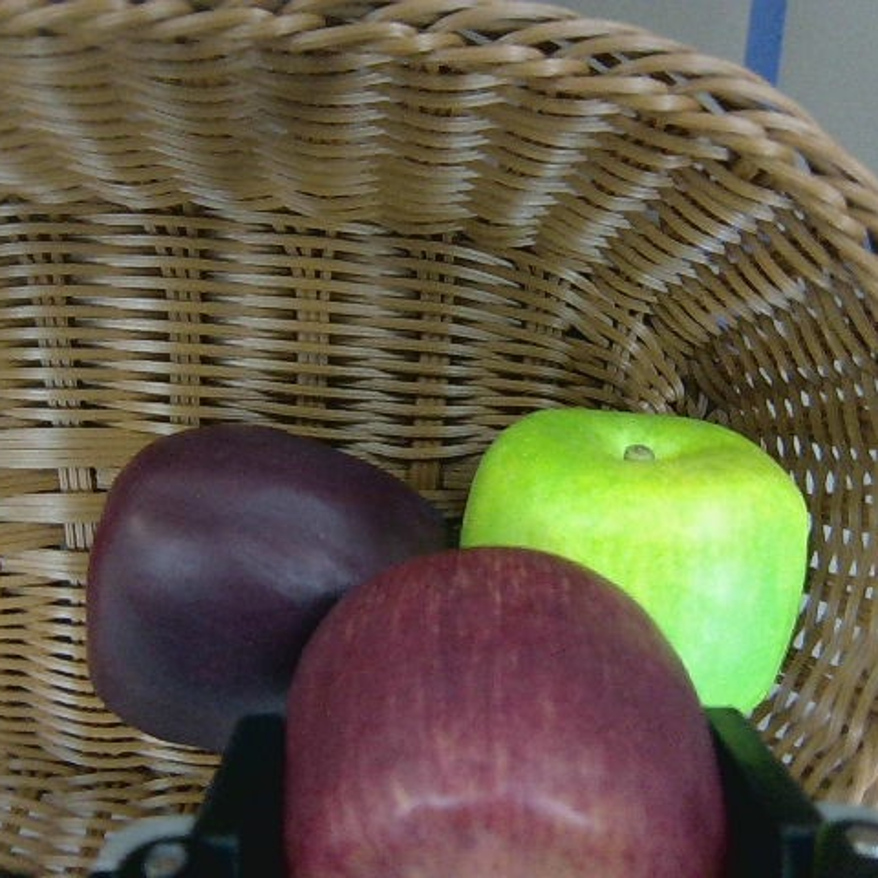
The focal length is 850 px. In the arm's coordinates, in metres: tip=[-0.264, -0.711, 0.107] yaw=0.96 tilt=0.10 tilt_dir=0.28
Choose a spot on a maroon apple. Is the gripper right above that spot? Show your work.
Maroon apple: at (494, 721)
Spot straight below the gripper: (438, 578)
Error right in the image ≈ -0.004 m
Error up in the image ≈ 0.024 m (as if seen from straight overhead; perspective puts the point's pixel below the landing spot)
Image right, in the arm's axes = (cos(yaw), sin(yaw)) = (cos(0.96), sin(0.96)) = (0.574, 0.819)
Image up, in the arm's axes = (-sin(yaw), cos(yaw)) = (-0.819, 0.574)
Move = error right * image right + error up * image up = -0.004 * (0.574, 0.819) + 0.024 * (-0.819, 0.574) = (-0.022, 0.011) m
New position = tip + move = (-0.264, -0.711) + (-0.022, 0.011) = (-0.286, -0.700) m
Length of the move = sqrt((-0.022)^2 + 0.011^2) = 0.025 m
Lined up (within 0.02 m)? 0.025 >= 0.02, so no
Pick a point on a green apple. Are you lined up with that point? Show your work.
Green apple: at (668, 503)
Spot straight below the gripper: (438, 578)
Error right in the image ≈ 0.043 m
Error up in the image ≈ 0.040 m
Image right, in the arm's axes = (cos(yaw), sin(yaw)) = (cos(0.96), sin(0.96)) = (0.574, 0.819)
Image up, in the arm's axes = (-sin(yaw), cos(yaw)) = (-0.819, 0.574)
Move = error right * image right + error up * image up = 0.043 * (0.574, 0.819) + 0.040 * (-0.819, 0.574) = (-0.008, 0.058) m
New position = tip + move = (-0.264, -0.711) + (-0.008, 0.058) = (-0.272, -0.653) m
Length of the move = sqrt((-0.008)^2 + 0.058^2) = 0.059 m
Lined up (within 0.02 m)? 0.059 >= 0.02, so no
